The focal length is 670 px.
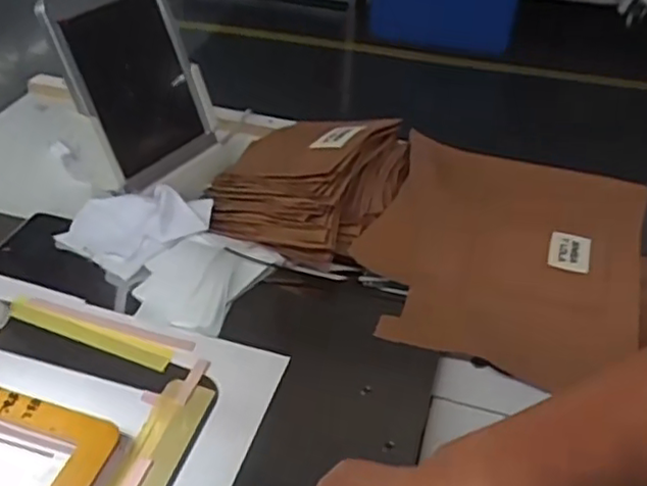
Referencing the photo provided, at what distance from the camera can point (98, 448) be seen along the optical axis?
495 millimetres

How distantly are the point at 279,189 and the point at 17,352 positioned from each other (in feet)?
0.92

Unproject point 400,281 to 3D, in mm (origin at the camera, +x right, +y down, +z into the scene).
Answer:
(76, 38, 659)

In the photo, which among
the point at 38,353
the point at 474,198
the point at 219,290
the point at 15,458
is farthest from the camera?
the point at 474,198

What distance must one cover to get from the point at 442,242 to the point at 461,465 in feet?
1.70

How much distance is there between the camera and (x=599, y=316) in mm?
676

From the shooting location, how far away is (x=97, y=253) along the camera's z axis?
0.68m

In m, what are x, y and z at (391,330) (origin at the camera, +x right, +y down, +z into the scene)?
(0.063, 0.081, 0.621)

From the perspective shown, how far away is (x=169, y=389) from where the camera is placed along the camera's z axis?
0.55m

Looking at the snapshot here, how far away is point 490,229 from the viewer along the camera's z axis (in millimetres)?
857

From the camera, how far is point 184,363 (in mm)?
573

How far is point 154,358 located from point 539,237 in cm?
50.7

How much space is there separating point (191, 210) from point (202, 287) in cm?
7.9

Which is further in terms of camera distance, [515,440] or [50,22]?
[50,22]

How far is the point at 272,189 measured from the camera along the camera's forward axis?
0.68 meters

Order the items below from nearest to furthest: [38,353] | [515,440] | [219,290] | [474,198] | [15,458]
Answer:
[515,440], [15,458], [38,353], [219,290], [474,198]

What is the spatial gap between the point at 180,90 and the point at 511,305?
42.7cm

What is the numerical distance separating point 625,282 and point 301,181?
1.164 feet

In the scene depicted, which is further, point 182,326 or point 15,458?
point 182,326

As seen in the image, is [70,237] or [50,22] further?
[70,237]

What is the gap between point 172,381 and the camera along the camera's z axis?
55.5 cm

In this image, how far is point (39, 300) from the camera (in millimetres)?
621

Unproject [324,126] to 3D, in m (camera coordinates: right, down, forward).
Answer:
(0.001, -0.146, 0.836)
